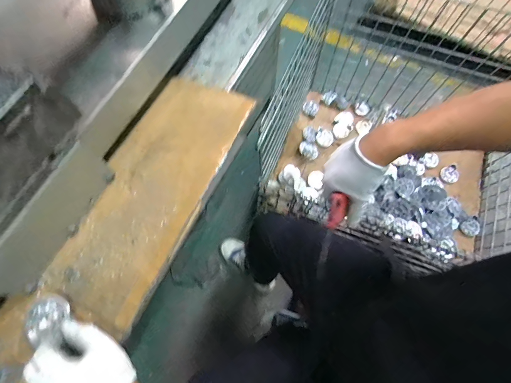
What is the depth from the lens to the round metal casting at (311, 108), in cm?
121.9
